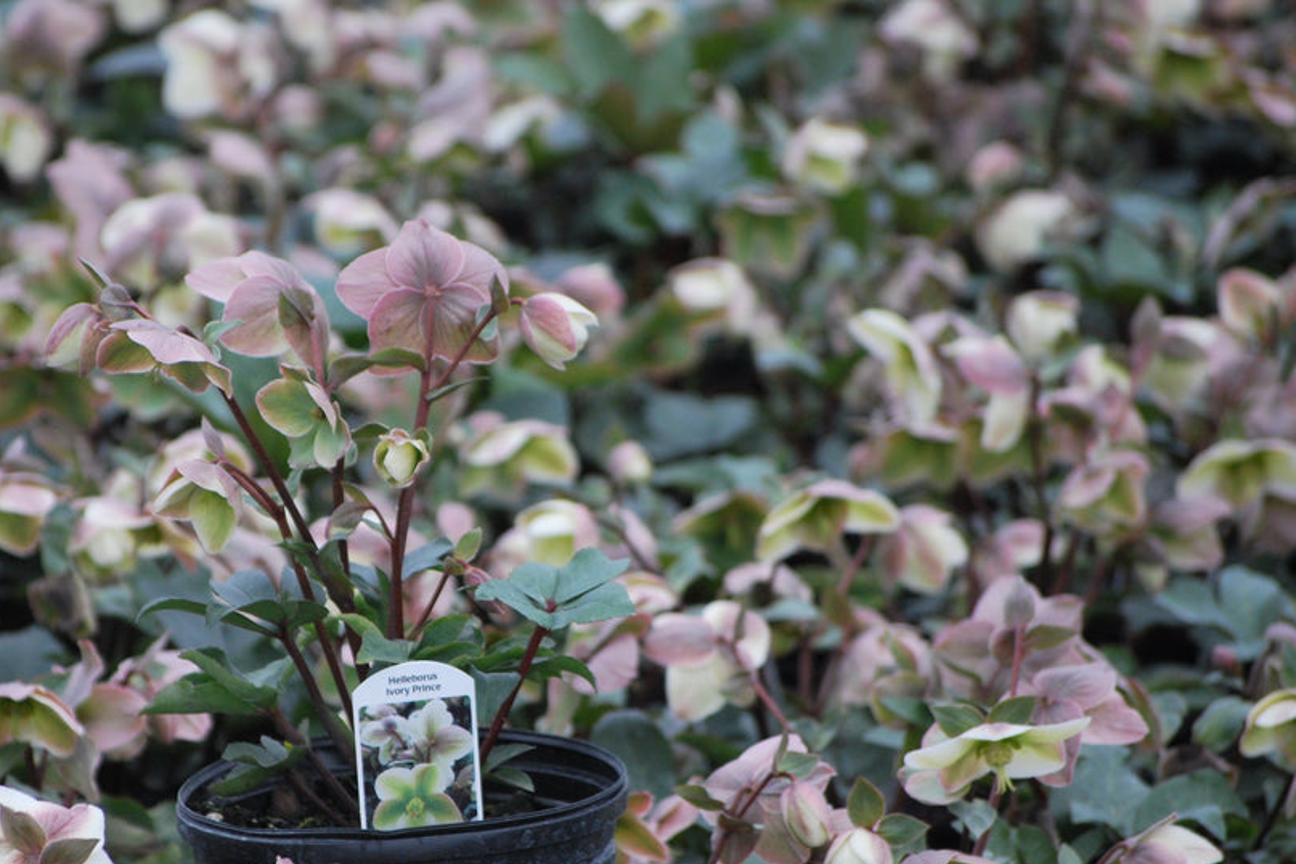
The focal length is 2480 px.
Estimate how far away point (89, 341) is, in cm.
88.0
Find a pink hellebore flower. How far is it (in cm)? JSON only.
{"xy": [31, 855], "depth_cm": 85.7}
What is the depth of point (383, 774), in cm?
90.2
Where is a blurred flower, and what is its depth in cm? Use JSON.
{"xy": [986, 757], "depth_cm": 95.4}
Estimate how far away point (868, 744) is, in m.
1.181
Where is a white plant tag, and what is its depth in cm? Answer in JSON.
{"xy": [416, 747], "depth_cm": 90.0}
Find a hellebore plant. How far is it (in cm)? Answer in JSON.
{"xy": [349, 497], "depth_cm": 97.4}
